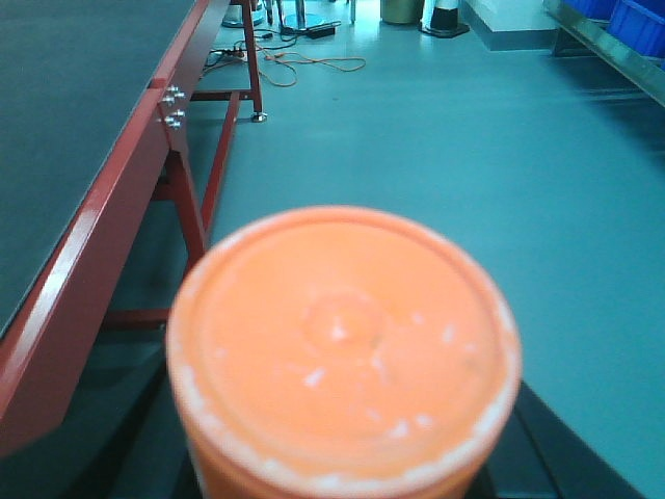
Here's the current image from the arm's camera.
Operator: What distance is the point at (661,278) from the camera at? A rough figure will do.
Robot: roughly 5 ft
Operator: What distance is the point at (505,152) from the camera at? A rough figure will do.
Robot: roughly 7 ft
Operator: What distance is the point at (634,50) from the camera at? A rough figure will do.
Robot: roughly 7 ft
Operator: What distance is the point at (633,261) from the camera at? A rough figure will do.
Robot: roughly 5 ft
